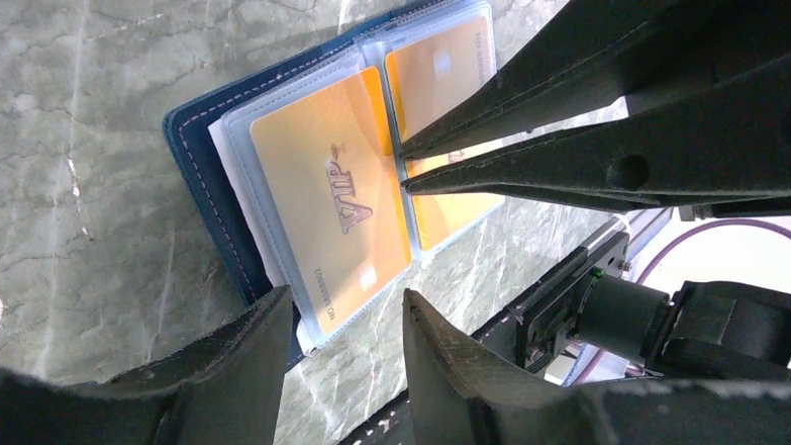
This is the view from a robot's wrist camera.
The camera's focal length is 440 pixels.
What is the distance between the camera and the gold card located at column 322, row 144 in centimeters? -> 14.0
How far must the arm move sideways so the gripper is aligned with the gold card located at column 322, row 144 in centimeters? Use signs: + is right. -> -0.8
